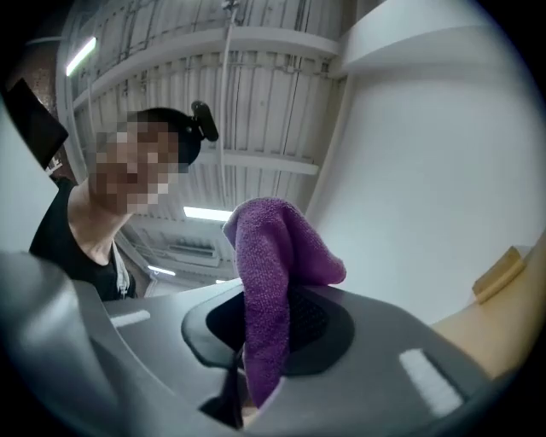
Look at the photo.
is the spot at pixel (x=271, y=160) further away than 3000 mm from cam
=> no
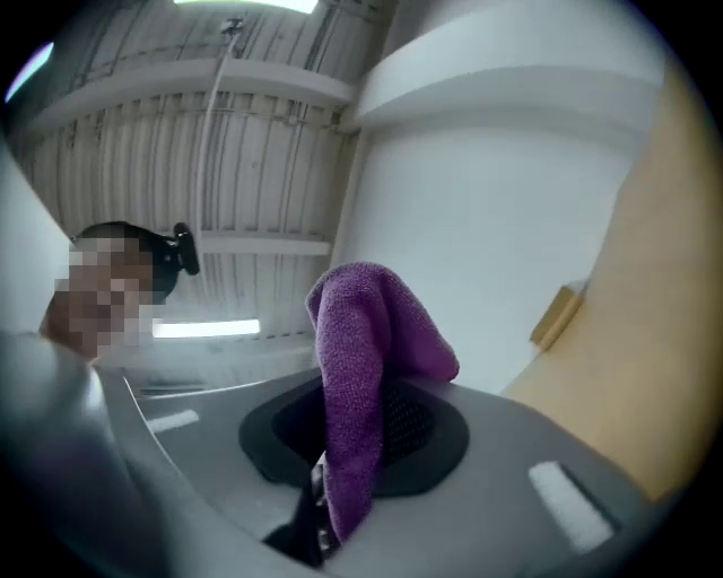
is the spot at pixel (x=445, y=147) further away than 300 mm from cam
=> yes
